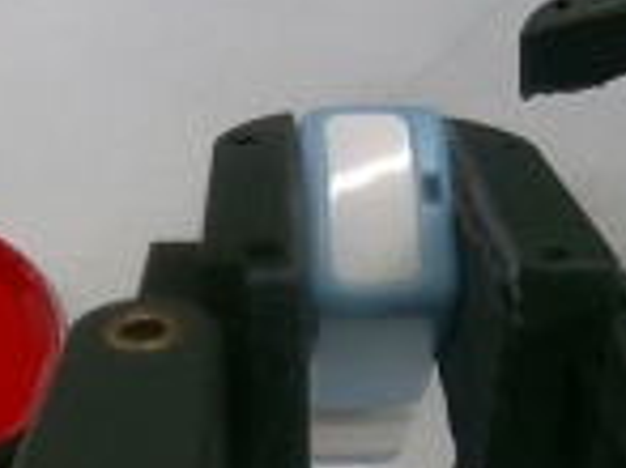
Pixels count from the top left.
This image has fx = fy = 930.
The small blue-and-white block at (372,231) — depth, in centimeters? 10.1 cm.
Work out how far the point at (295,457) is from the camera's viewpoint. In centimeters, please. 8.9 cm.
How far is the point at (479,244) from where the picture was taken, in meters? 0.095 m.
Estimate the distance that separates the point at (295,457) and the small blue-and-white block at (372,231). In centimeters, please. 2.7 cm.
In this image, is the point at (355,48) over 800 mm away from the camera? No.
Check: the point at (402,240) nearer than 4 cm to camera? No.
